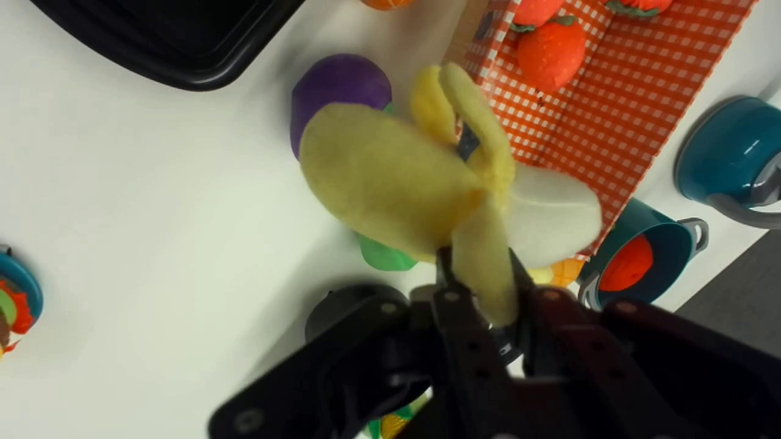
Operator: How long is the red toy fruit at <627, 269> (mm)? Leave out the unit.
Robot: 66
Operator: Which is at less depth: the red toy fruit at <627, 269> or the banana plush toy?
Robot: banana plush toy
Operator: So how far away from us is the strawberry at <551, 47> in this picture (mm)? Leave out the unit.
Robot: 320
